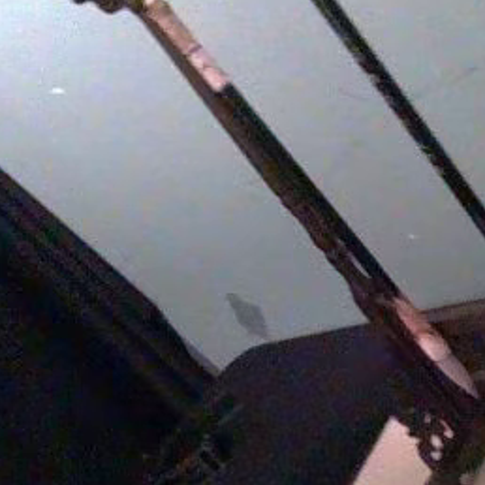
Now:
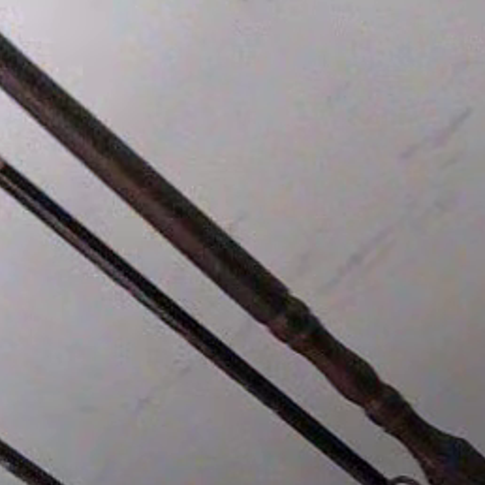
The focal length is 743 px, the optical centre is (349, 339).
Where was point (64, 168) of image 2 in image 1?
out of view
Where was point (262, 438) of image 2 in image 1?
out of view
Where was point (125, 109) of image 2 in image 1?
out of view
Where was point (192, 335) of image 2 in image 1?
out of view
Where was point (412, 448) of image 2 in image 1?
out of view
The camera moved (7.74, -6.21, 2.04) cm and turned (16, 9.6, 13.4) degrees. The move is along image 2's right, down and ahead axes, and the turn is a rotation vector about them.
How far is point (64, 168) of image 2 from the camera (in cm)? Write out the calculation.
Same point in image 1: out of view, so can't triangulate
Depth ≈ 40.9 cm
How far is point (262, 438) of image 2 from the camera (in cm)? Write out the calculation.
Same point in image 1: out of view, so can't triangulate
Depth ≈ 51.9 cm
